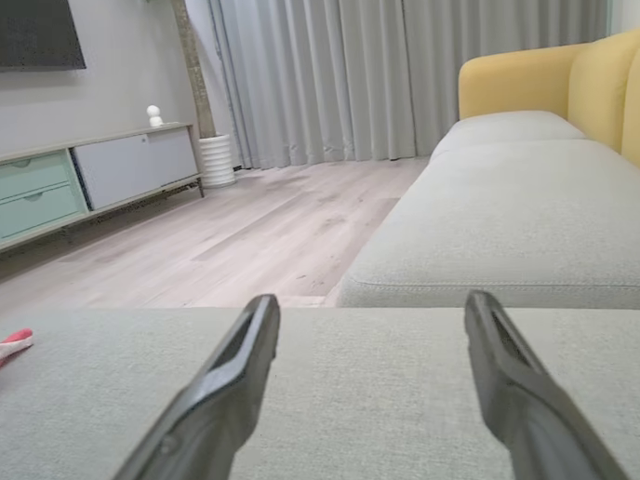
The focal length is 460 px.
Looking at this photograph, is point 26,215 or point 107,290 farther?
point 26,215

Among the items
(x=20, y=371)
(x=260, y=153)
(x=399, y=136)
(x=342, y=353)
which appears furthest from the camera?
(x=260, y=153)

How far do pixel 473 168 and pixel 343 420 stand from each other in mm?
888

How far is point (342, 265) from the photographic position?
1.620m

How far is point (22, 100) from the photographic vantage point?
2.451 meters

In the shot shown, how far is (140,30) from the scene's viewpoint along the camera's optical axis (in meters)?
3.173

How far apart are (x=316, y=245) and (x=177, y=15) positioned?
2244 millimetres

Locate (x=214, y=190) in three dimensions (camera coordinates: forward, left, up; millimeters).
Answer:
(3382, 742, 347)

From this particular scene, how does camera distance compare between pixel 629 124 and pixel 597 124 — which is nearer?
pixel 629 124

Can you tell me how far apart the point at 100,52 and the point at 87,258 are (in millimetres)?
1374

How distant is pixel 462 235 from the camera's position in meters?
0.660

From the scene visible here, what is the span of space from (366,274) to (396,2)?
325.5 cm

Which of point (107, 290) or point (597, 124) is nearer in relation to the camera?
point (597, 124)

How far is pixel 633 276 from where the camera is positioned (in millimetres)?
503

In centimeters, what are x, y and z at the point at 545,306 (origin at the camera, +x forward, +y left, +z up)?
(52.4, -27.1, -8.0)

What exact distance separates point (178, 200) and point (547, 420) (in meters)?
3.309

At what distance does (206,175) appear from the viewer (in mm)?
3370

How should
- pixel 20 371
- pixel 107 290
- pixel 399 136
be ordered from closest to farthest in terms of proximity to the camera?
pixel 20 371
pixel 107 290
pixel 399 136

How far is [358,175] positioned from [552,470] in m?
3.172

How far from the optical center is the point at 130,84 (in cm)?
308.5

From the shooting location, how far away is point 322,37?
3.642m

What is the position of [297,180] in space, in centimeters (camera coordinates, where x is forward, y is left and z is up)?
(330.9, 15.5, 41.2)

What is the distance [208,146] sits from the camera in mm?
3384
